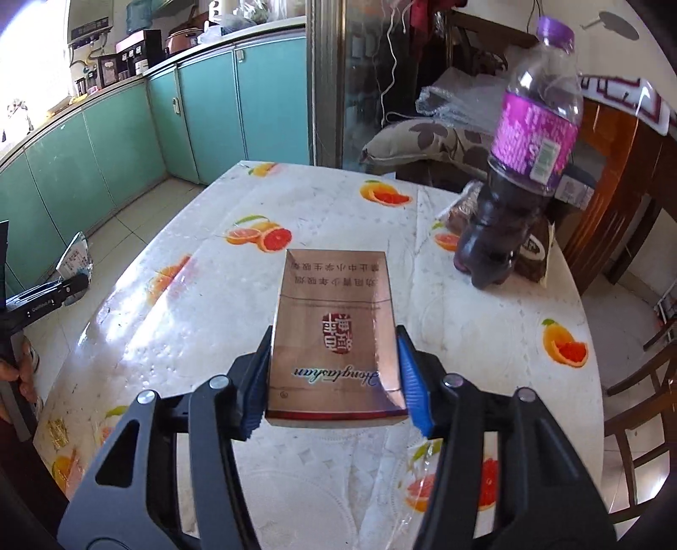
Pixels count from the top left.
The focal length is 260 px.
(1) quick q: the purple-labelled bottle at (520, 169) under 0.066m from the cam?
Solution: No
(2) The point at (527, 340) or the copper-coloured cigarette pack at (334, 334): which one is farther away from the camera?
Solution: point at (527, 340)
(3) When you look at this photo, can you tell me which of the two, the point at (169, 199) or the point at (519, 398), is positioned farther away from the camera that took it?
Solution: point at (169, 199)
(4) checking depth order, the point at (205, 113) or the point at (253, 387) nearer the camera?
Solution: point at (253, 387)
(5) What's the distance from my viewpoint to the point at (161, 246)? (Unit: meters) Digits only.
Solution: 0.258
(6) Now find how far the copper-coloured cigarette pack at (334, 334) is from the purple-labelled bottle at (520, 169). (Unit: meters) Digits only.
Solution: 0.164
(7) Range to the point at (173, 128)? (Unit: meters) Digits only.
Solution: 1.045
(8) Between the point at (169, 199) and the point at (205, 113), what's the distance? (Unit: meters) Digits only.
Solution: 0.558
